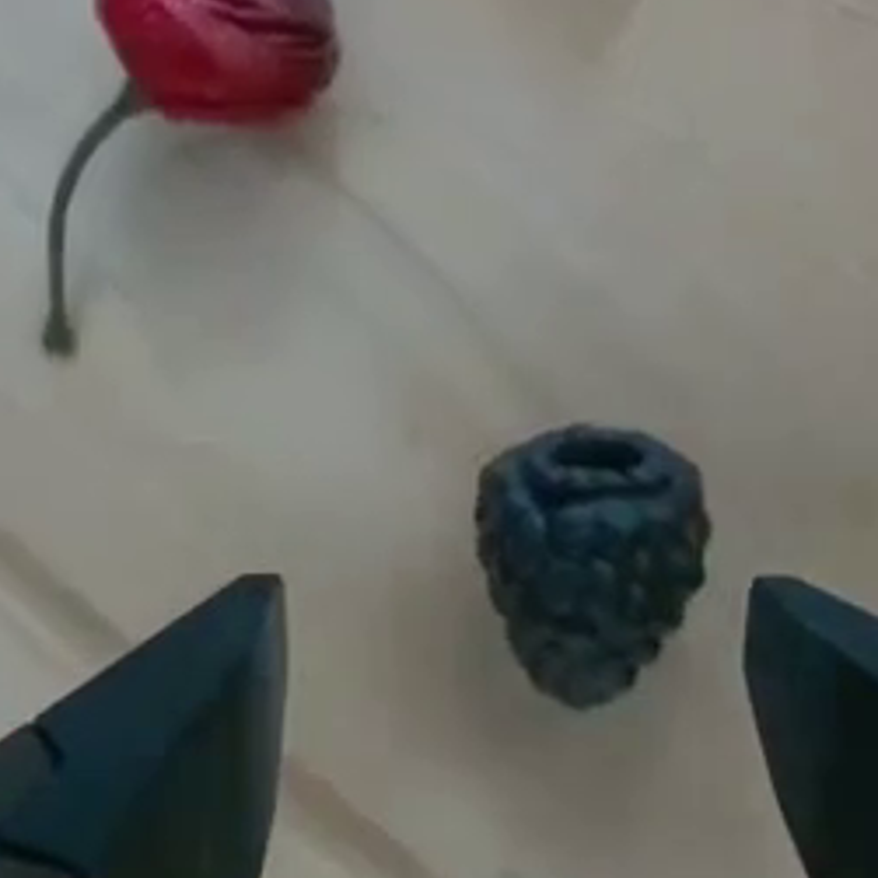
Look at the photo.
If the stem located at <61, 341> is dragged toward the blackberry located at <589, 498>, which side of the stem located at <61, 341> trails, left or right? left
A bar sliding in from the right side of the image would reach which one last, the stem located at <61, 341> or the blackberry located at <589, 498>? the stem
